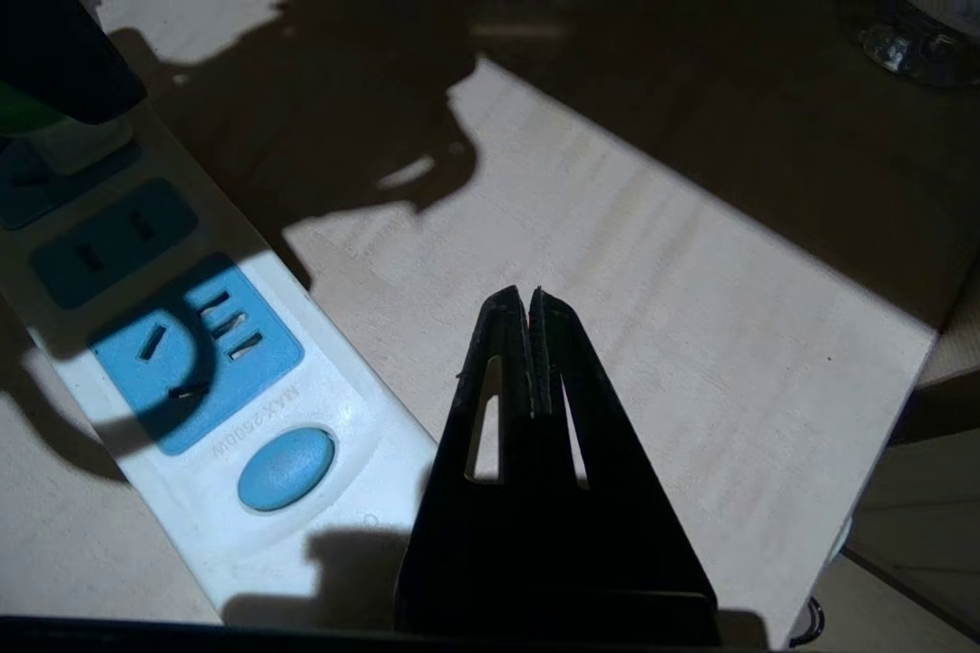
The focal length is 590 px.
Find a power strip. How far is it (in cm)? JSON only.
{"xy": [273, 452], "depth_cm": 12.6}
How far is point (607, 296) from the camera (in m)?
0.172
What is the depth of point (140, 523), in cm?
14.7
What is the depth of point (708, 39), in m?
0.212
